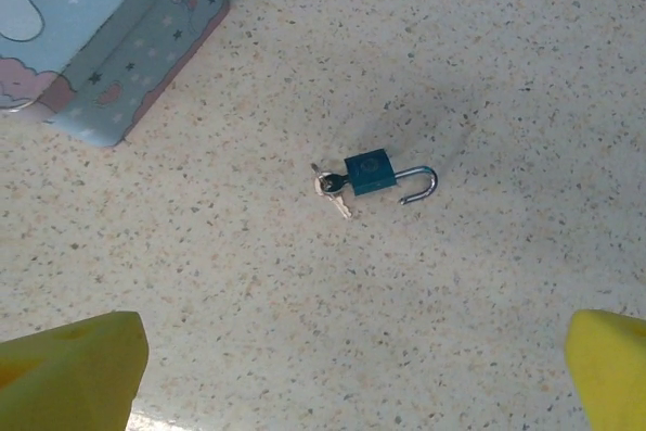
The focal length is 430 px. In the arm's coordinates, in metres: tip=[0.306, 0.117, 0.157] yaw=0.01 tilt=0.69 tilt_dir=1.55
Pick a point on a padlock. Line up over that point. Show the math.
Padlock: pixel (370, 174)
Going straight down, the gripper lands at: (349, 298)
Gap right in the image ≈ 0.013 m
Gap up in the image ≈ 0.067 m
Image right, in the arm's axes = (cos(yaw), sin(yaw)) = (cos(0.01), sin(0.01)) = (1.000, 0.010)
Image up, in the arm's axes = (-sin(yaw), cos(yaw)) = (-0.010, 1.000)
Move = gap right × image right + gap up × image up = 0.013 × (1.000, 0.010) + 0.067 × (-0.010, 1.000) = (0.012, 0.067) m
Goal = tip + move = (0.306, 0.117) + (0.012, 0.067) = (0.318, 0.184) m
Length of the move = √(0.012² + 0.067²) = 0.068 m
Lined up before the move (within 0.02 m)? 0.068 ≥ 0.02, so no
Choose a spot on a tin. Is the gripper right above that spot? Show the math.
Tin: pixel (98, 29)
Going straight down, the gripper lands at: (349, 298)
Gap right in the image ≈ -0.110 m
Gap up in the image ≈ 0.118 m
Image right, in the arm's axes = (cos(yaw), sin(yaw)) = (cos(0.01), sin(0.01)) = (1.000, 0.010)
Image up, in the arm's axes = (-sin(yaw), cos(yaw)) = (-0.010, 1.000)
Move = gap right × image right + gap up × image up = -0.110 × (1.000, 0.010) + 0.118 × (-0.010, 1.000) = (-0.111, 0.117) m
Goal = tip + move = (0.306, 0.117) + (-0.111, 0.117) = (0.195, 0.234) m
Length of the move = √((-0.111)² + 0.117²) = 0.161 m
Lined up (within 0.02 m)? 0.161 ≥ 0.02, so no
